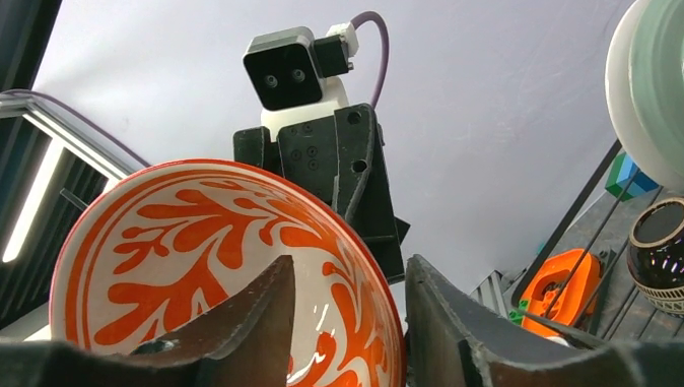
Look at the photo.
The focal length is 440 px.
Comparing the spot at pixel 419,101 with the spot at pixel 357,287, the nearer to the camera is the spot at pixel 357,287.
Looking at the spot at pixel 20,157 and the spot at pixel 427,119, what sits nearer the lens is the spot at pixel 427,119.
The z-distance from the camera to the spot at pixel 47,108 is 840mm.
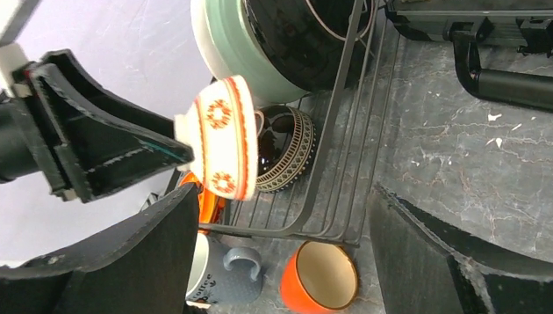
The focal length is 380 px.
Comparing the spot at pixel 31,32 with the spot at pixel 425,74, the nearer to the camera is the spot at pixel 425,74.
Looking at the spot at pixel 545,178 and the spot at pixel 363,170, what sits nearer the lens is the spot at pixel 545,178.
The z-distance from the camera to the spot at pixel 550,58 is 296mm.
